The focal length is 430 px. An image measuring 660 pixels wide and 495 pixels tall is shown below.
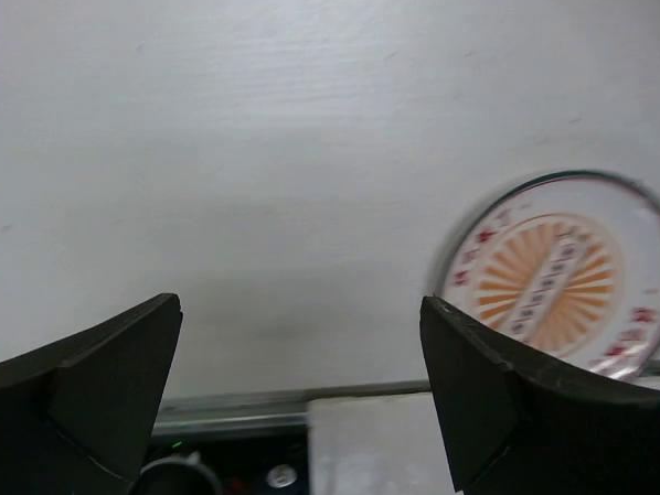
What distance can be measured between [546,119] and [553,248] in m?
0.084

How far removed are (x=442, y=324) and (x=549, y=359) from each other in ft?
0.118

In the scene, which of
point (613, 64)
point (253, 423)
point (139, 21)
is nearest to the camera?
point (139, 21)

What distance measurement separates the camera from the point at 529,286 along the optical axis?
0.989ft

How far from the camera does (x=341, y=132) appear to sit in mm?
273

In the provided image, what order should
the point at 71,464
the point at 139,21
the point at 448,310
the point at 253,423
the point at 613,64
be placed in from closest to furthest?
the point at 71,464 < the point at 448,310 < the point at 139,21 < the point at 613,64 < the point at 253,423

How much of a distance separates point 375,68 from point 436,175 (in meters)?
0.077

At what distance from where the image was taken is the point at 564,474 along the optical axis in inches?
2.56

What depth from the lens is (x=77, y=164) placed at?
26.5cm

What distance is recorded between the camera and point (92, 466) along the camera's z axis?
0.294 ft

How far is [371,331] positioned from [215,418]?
5.18 inches

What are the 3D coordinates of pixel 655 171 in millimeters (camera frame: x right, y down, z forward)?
(215, -50, 293)

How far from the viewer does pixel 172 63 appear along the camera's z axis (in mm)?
256

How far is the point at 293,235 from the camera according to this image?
11.26 inches

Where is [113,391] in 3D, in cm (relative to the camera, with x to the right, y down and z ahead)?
(-5.1, 3.4, 9.9)

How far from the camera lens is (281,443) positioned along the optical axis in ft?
1.054

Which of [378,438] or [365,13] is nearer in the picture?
[365,13]

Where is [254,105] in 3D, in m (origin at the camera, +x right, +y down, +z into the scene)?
(-0.046, -0.087, 0.265)

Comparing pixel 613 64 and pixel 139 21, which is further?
pixel 613 64

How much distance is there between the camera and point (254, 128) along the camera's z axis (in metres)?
0.268

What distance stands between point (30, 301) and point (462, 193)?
300 mm

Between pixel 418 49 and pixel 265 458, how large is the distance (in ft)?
0.996
